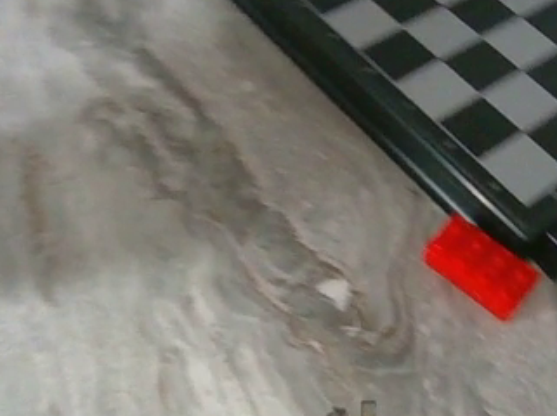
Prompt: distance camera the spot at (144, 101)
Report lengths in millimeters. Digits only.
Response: 495

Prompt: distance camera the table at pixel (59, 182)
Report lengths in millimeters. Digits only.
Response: 455

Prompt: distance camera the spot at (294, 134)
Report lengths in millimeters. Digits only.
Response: 475

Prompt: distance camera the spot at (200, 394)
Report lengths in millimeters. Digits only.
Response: 370

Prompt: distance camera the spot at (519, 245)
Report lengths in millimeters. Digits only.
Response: 385

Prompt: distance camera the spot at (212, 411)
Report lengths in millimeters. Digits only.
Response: 364

